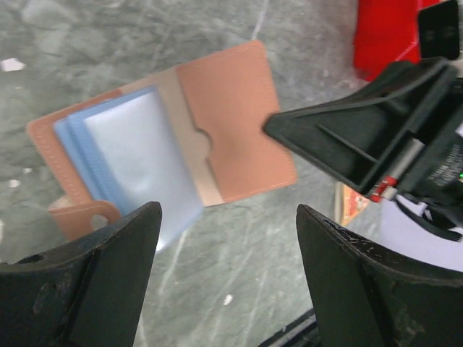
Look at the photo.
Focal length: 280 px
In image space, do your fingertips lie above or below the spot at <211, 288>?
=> above
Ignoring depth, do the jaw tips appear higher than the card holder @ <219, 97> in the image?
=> no
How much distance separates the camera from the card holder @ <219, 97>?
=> ~7.4in
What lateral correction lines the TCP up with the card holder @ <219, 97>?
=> left 0.4in
